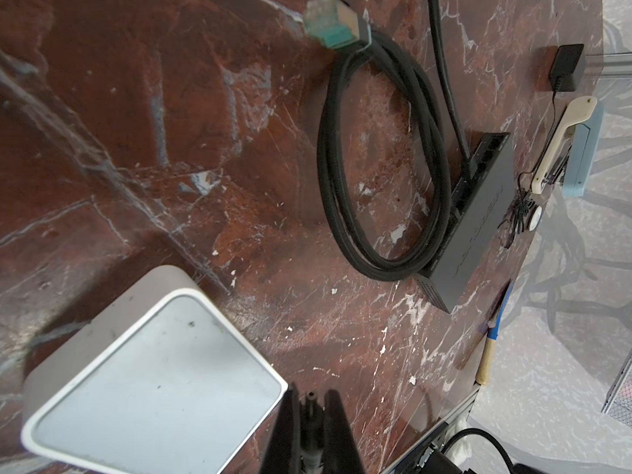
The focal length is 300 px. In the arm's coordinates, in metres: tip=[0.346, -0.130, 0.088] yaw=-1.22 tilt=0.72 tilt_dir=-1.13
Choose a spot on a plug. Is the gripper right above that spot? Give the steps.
Plug: pixel (309, 398)
Spot straight below the gripper: (310, 410)
Offset right in the picture ≈ 0.000 m
Offset up in the picture ≈ 0.003 m
Picture right, in the arm's axes = (cos(yaw), sin(yaw)) = (cos(-1.22), sin(-1.22)) = (0.344, -0.939)
Picture up, in the arm's axes = (-sin(yaw), cos(yaw)) = (0.939, 0.344)
Move = offset right × picture right + offset up × picture up = 0.000 × (0.344, -0.939) + 0.003 × (0.939, 0.344) = (0.003, 0.001) m
New position = tip + move = (0.346, -0.130) + (0.003, 0.001) = (0.349, -0.129) m
Distance to move = √(0.003² + 0.001²) = 0.003 m
Lined up (within 0.02 m)? 0.003 < 0.02, so yes
